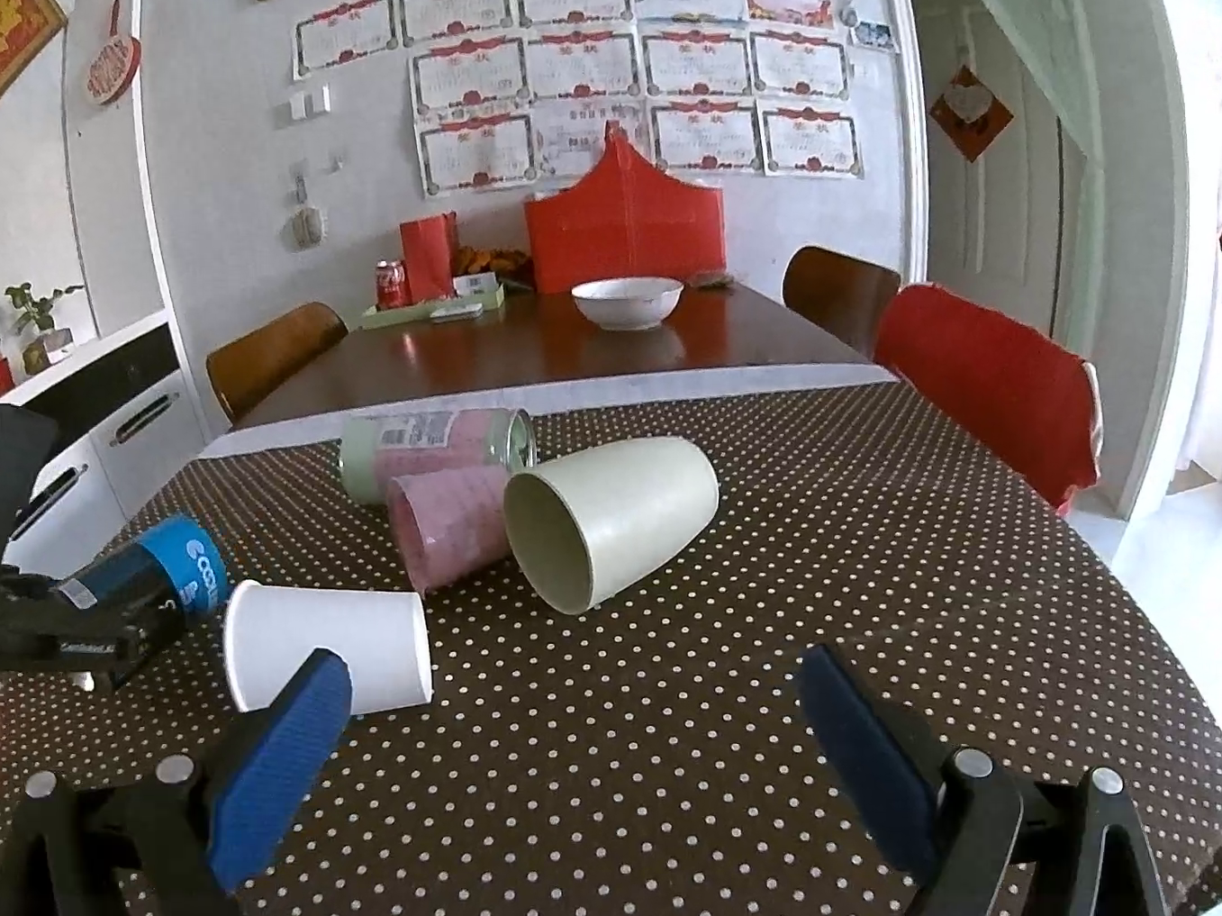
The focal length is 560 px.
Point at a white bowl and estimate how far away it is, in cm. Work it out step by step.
Pixel: (620, 304)
Edge pixels: (578, 307), (678, 300)
Size in the image = √((678 - 578)² + (307 - 300)²) = 100 px
True size ≈ 14.7 cm
Distance = focal length · true size / size in the image = 560 · 14.7 / 100 = 82.3 cm
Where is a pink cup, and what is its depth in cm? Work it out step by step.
Pixel: (445, 516)
Edge pixels: (445, 470), (461, 577)
Size in the image = √((461 - 445)² + (577 - 470)²) = 108 px
True size ≈ 6.2 cm
Distance = focal length · true size / size in the image = 560 · 6.2 / 108 = 32.1 cm
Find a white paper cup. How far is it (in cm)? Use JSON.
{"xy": [269, 626], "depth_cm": 20.7}
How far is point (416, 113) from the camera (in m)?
1.059
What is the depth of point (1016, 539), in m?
0.289
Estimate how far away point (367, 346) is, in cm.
91.2
